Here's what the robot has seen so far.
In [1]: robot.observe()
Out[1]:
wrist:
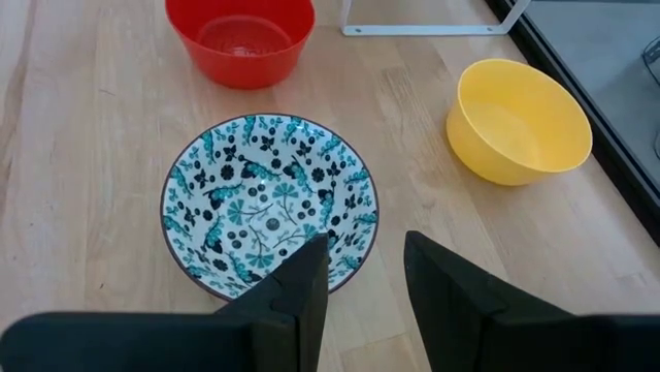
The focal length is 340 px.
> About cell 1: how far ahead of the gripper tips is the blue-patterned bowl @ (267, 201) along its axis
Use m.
0.120 meters
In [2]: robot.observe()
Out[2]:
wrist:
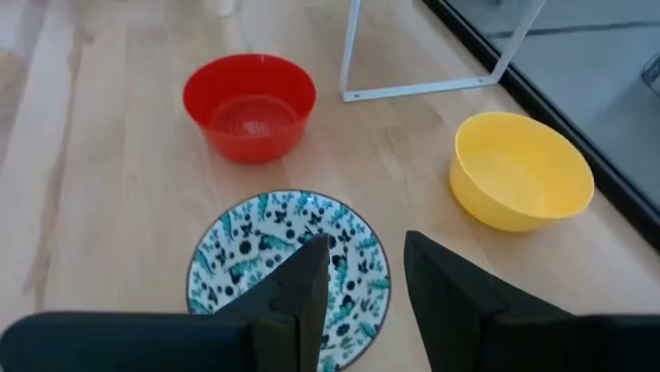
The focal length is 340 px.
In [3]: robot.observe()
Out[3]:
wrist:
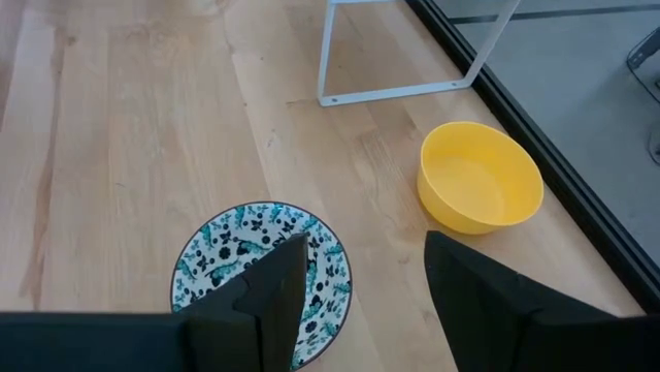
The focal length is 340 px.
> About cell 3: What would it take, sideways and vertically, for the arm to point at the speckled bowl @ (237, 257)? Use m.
left by 0.086 meters / down by 0.091 meters
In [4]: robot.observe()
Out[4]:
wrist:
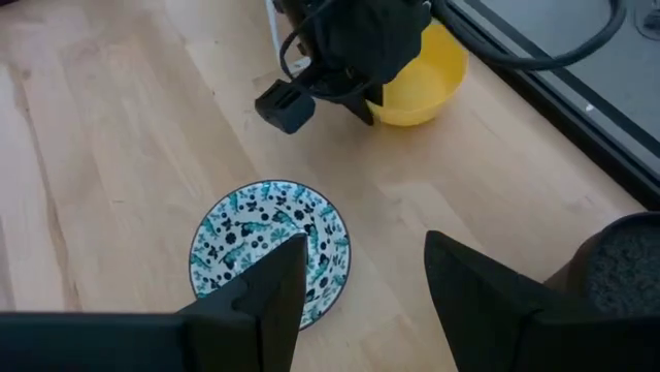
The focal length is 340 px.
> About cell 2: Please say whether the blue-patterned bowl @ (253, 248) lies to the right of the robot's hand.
no
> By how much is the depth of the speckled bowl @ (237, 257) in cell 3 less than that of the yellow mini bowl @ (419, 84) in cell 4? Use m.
0.108 meters
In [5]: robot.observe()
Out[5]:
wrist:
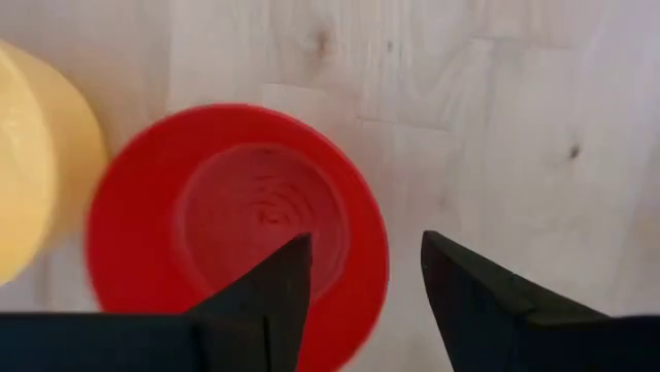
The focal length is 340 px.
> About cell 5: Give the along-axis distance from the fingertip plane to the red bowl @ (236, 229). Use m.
0.058 meters
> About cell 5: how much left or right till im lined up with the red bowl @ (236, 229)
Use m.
left by 0.059 meters
